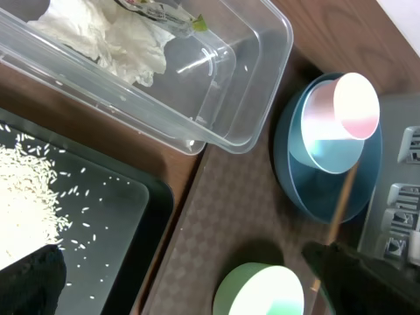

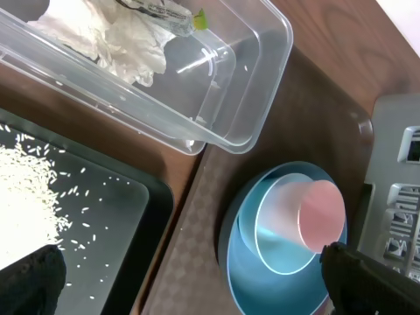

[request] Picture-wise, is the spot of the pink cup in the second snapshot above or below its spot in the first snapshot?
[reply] Below.
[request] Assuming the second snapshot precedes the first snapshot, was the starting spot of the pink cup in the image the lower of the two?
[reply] Yes.
